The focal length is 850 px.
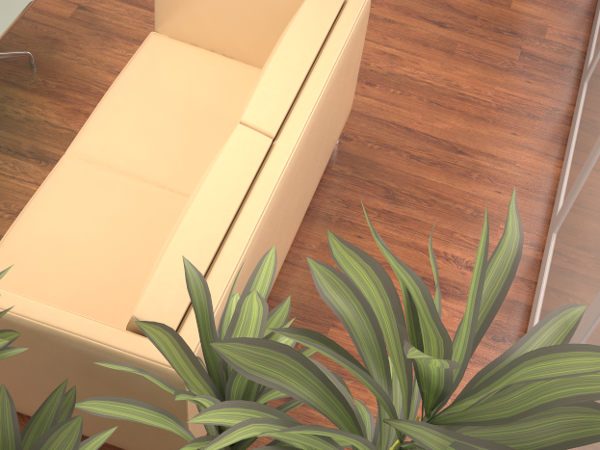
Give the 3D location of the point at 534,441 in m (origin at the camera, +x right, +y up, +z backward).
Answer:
(0.31, -0.29, -1.09)

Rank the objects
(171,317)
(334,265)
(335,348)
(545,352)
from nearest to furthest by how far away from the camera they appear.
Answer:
(545,352) → (335,348) → (171,317) → (334,265)

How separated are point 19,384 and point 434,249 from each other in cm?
178

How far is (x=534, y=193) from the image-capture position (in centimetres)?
385

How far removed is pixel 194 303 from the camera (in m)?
1.61

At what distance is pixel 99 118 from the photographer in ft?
10.8

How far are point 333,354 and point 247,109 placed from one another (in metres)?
1.85

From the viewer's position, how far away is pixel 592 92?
383 cm

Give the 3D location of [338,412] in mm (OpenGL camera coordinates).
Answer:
(57, -281, -1251)

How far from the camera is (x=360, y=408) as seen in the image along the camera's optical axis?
4.72ft

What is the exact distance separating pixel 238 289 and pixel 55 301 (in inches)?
25.7

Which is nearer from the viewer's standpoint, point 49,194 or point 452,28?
point 49,194

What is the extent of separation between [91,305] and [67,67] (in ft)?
5.44

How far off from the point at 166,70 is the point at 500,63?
5.96 ft

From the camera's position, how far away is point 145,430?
2.53m

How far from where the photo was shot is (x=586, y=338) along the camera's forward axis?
2.34 m

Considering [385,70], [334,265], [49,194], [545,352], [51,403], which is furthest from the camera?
[385,70]

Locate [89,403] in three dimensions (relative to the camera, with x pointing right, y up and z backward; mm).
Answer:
(-414, -350, -1664)

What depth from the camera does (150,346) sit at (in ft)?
7.38

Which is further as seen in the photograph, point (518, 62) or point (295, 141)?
point (518, 62)

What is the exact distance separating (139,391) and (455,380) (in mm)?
1436

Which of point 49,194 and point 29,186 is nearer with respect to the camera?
point 49,194

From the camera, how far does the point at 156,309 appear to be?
229cm
